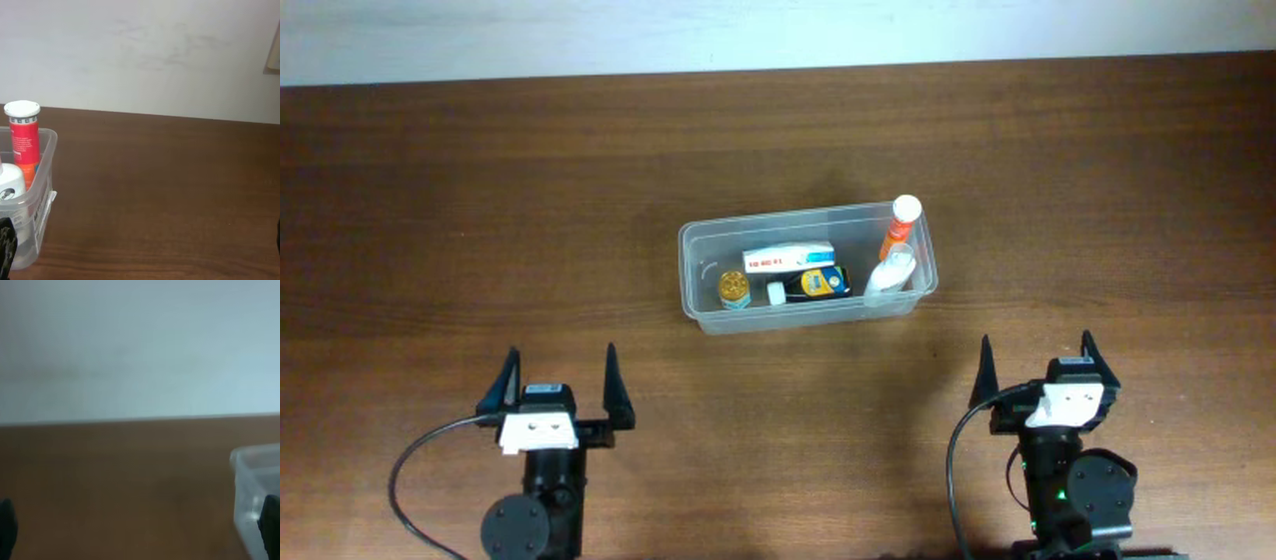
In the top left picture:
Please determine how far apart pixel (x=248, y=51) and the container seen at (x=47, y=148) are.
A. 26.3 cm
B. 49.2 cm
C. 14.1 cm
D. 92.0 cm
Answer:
B
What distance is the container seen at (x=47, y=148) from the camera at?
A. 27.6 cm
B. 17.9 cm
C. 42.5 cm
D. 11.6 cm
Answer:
A
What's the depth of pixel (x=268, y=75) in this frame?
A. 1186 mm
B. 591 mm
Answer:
B
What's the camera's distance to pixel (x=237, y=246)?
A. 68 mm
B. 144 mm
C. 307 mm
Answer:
C
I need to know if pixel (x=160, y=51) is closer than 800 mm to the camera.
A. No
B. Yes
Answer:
B
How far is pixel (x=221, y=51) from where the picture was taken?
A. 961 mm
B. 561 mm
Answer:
B
